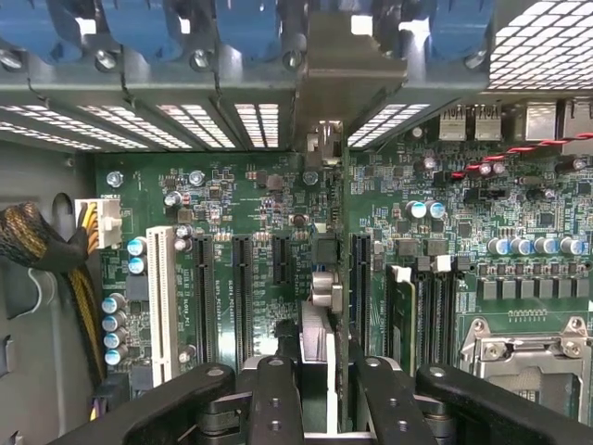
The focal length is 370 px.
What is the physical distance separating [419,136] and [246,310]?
0.412 feet

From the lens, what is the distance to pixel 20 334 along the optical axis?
0.142 meters

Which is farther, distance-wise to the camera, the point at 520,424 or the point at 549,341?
the point at 549,341

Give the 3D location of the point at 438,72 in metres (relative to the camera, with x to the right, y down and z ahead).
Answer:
(0.033, -0.035, 0.082)

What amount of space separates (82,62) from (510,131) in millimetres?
180

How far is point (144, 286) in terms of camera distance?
0.186 meters

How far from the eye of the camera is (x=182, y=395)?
0.290ft

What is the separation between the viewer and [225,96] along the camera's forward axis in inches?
3.48

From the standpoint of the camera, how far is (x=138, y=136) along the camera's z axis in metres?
0.142

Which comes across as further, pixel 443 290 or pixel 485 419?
pixel 443 290

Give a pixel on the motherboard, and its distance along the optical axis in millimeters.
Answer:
[259,199], 190 millimeters

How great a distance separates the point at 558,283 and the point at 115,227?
23.2cm

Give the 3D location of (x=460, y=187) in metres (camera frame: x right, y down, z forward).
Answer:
(0.088, -0.021, 0.194)

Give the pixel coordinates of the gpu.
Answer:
(323, 306)

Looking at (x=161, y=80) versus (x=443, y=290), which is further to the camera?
(x=443, y=290)

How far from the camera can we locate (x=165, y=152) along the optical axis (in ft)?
0.610

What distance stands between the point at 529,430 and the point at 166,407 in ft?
0.262

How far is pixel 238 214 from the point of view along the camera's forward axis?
190mm

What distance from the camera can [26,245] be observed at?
122mm
